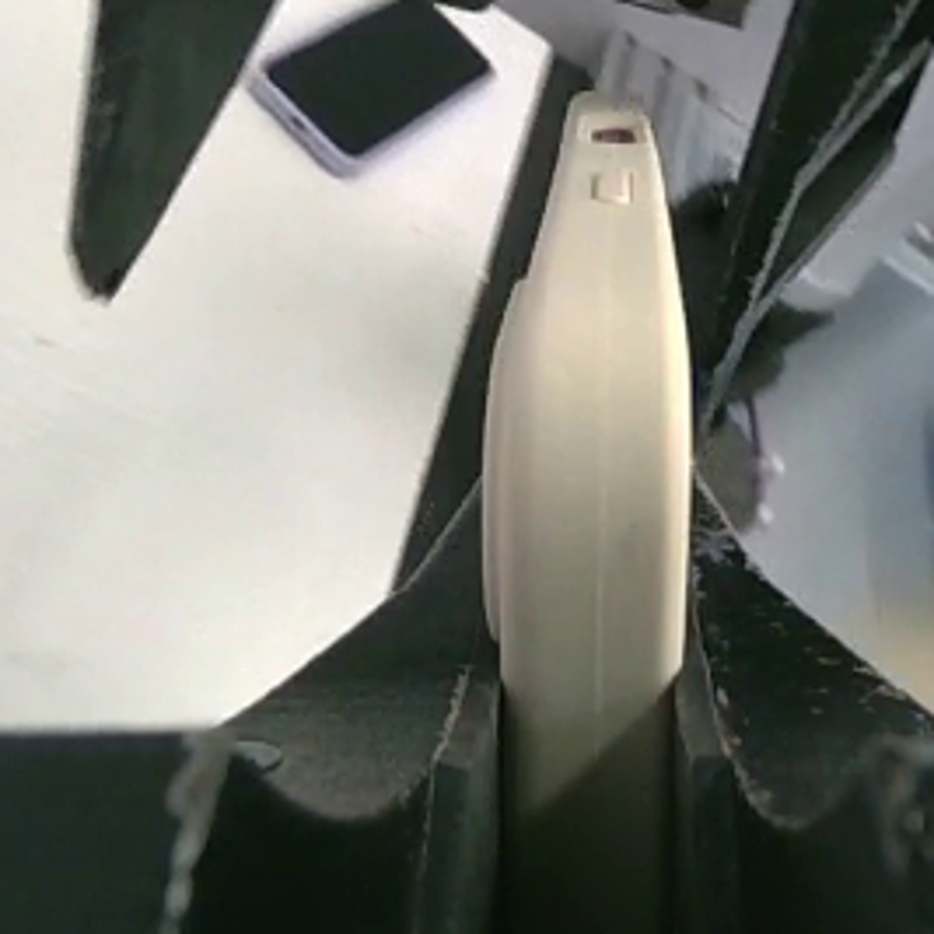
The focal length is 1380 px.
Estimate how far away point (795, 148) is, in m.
0.185
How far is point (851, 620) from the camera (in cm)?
74.8
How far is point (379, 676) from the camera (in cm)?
8.8
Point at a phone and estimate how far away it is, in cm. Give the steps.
Location: (358, 85)
Edges: (337, 30), (409, 134)
Apparent size = sqrt((409 - 337)^2 + (134 - 30)^2) = 126 px
Physical size ≈ 6.9 cm
Depth = focal length * physical size / apparent size = 1380 * 6.9 / 126 = 75.6 cm
